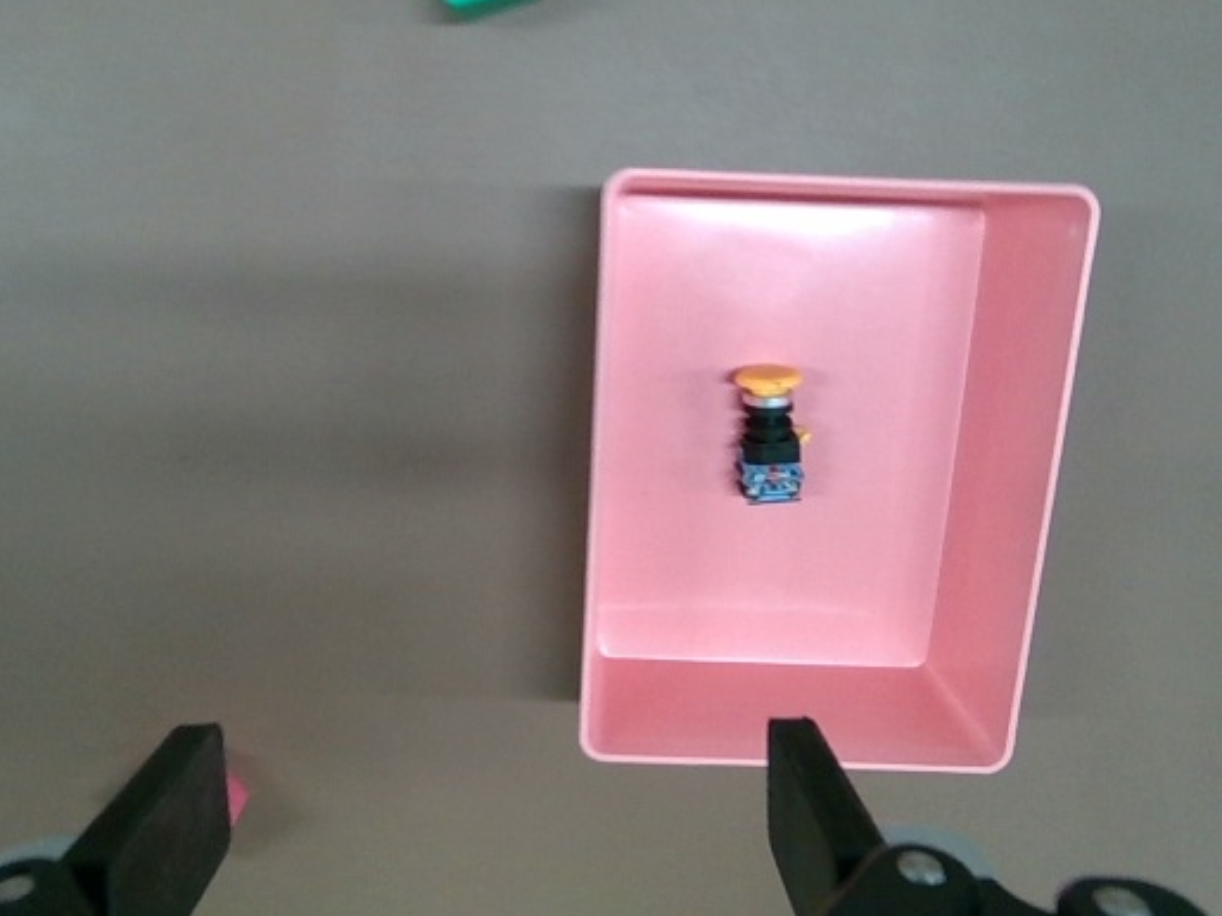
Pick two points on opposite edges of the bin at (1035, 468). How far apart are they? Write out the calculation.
Real span: about 25.9 cm
Edge pixels: (592, 464), (1054, 482)
Span in pixels = sqrt((1054 - 592)^2 + (482 - 464)^2) = 462 px
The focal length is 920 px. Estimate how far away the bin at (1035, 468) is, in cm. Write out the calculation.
Depth = focal length * real span / span in pixels = 920 * 25.9 / 462 = 51.6 cm
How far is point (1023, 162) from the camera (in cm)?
53.2
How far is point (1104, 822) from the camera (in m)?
0.63
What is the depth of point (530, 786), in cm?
63.0
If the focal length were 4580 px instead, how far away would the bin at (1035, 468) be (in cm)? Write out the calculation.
Depth = focal length * real span / span in pixels = 4580 * 25.9 / 462 = 256.8 cm
